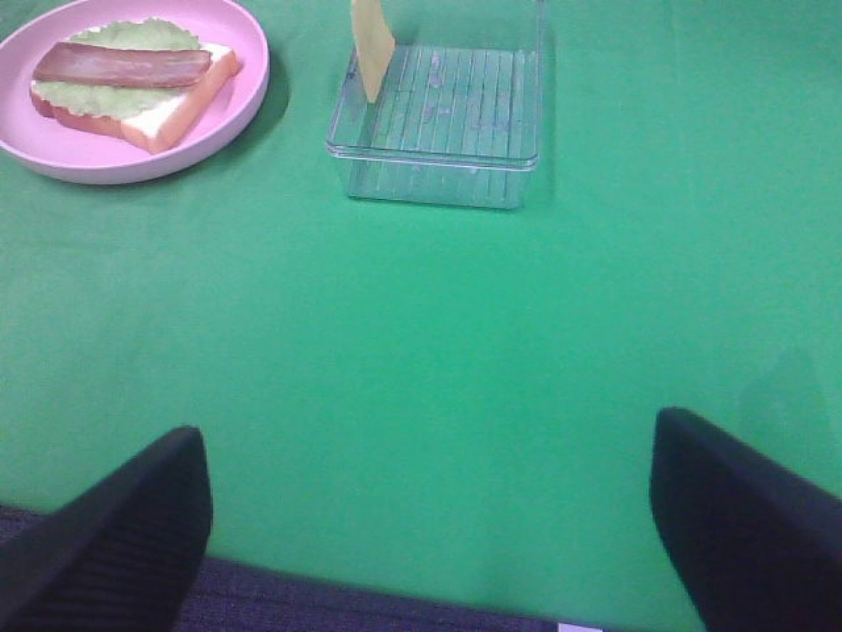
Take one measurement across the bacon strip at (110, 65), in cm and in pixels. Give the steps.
Real size ≈ 12.5 cm
Edges: (39, 61), (205, 71)
Size in the image = √((205 − 39)² + (71 − 61)²) = 166 px
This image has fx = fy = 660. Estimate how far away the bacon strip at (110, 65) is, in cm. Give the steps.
Distance from the camera = focal length × real size ÷ size in the image = 660 × 12.5 ÷ 166 = 49.7 cm
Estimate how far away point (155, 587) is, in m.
0.098
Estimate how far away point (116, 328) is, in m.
0.391
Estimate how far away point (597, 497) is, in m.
0.330
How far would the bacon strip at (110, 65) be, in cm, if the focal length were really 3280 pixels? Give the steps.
Distance from the camera = focal length × real size ÷ size in the image = 3280 × 12.5 ÷ 166 = 247.0 cm
